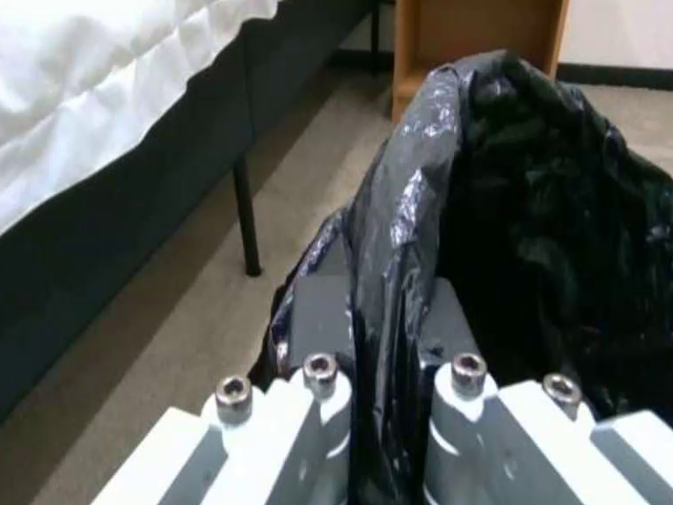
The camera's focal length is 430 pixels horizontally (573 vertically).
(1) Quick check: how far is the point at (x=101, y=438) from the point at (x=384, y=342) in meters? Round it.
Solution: 0.56 m.
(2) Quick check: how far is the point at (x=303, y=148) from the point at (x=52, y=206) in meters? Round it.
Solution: 0.83 m.
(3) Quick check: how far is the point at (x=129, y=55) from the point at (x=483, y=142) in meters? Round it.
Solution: 0.26 m.
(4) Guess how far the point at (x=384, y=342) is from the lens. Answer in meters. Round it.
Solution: 0.10 m.
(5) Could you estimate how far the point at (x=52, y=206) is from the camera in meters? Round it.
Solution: 0.32 m.
